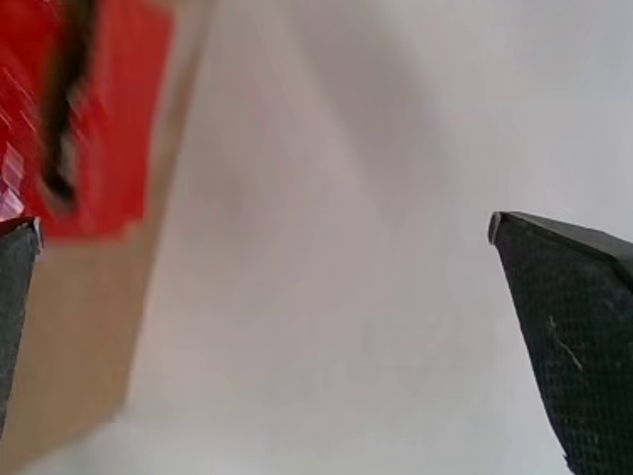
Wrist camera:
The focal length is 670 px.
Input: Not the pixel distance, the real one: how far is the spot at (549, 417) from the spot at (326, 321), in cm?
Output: roughly 6.9 centimetres
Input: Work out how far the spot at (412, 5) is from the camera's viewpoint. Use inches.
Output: roughly 5.9 inches
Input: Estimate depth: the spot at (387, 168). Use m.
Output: roughly 0.151 metres
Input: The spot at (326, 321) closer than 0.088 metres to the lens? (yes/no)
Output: no
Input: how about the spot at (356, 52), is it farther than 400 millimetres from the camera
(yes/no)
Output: no
